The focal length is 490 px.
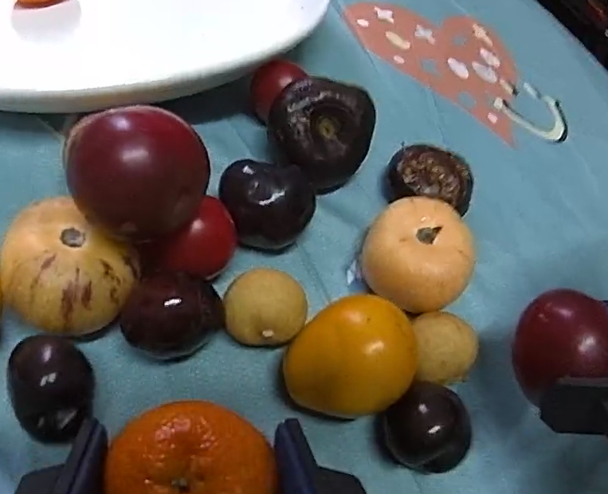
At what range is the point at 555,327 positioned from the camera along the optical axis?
0.440 ft

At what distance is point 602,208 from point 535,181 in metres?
0.064

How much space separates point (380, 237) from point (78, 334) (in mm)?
107

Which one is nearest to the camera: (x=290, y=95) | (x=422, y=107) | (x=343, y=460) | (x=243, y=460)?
(x=243, y=460)

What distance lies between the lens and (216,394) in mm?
147

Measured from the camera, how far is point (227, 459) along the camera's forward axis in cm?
9.8

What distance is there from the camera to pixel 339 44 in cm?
27.6

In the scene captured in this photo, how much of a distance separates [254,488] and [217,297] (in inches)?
2.42

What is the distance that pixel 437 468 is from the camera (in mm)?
145

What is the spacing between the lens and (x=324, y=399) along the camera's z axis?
13.8 centimetres

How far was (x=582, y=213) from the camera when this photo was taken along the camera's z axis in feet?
0.890

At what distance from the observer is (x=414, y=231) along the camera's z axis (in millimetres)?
175

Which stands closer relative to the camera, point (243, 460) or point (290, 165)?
point (243, 460)

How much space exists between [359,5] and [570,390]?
28.5cm

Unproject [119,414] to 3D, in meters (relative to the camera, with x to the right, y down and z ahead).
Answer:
(-0.054, 0.050, 0.133)

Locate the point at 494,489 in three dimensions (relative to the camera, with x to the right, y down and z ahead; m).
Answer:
(0.076, 0.085, 0.158)

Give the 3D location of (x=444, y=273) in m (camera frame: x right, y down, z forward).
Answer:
(0.050, 0.008, 0.169)

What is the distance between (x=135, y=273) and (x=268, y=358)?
0.052 meters

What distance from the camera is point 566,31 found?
1.481 feet

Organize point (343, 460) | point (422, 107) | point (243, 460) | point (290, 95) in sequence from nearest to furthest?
point (243, 460) < point (343, 460) < point (290, 95) < point (422, 107)

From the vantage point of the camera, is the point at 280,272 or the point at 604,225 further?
the point at 604,225

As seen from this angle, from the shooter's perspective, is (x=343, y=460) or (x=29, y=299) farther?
(x=343, y=460)

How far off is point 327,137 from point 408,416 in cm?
11.1
